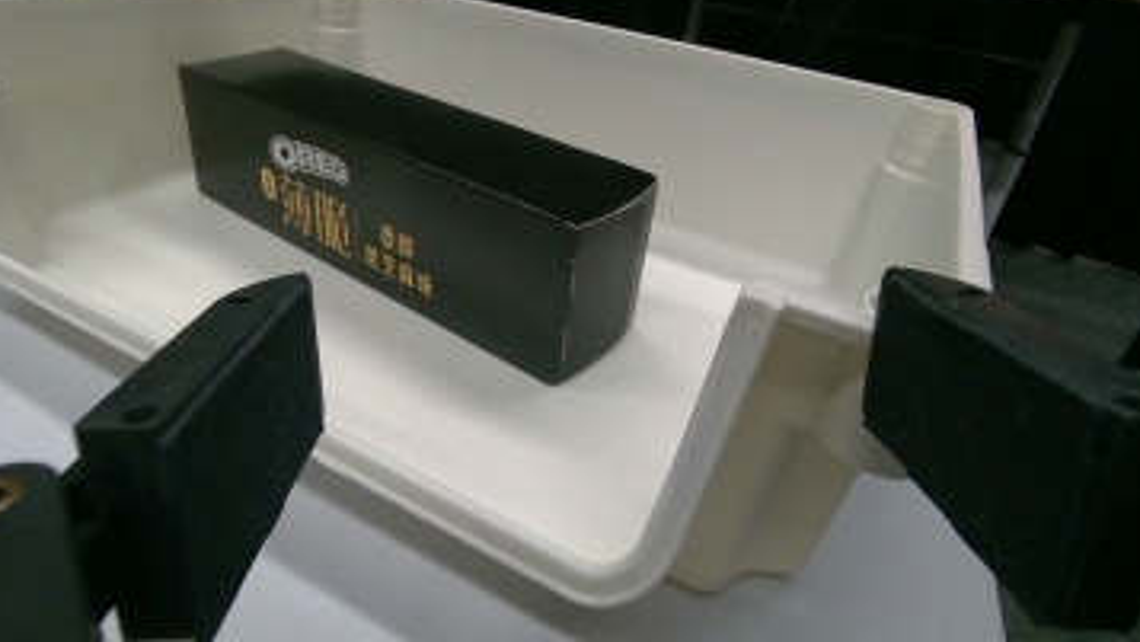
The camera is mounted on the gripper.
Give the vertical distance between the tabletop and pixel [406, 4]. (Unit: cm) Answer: ~6.7 centimetres
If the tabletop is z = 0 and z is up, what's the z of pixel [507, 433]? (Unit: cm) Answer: ~0.0 centimetres
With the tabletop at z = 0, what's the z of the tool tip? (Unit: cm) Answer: ~7.9 centimetres
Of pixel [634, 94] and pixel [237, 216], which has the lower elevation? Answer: Pixel [237, 216]
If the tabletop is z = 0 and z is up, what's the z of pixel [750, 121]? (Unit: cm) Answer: ~5.3 centimetres
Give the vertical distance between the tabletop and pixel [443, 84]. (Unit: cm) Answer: ~3.4 centimetres
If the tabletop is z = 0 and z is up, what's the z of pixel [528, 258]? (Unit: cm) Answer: ~4.2 centimetres
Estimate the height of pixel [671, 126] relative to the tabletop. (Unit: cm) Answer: ~4.3 centimetres
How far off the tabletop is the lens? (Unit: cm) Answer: ~14.0 centimetres
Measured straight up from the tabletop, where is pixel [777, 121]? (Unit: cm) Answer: ~5.6 centimetres
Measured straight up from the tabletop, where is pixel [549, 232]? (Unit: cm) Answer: ~5.2 centimetres
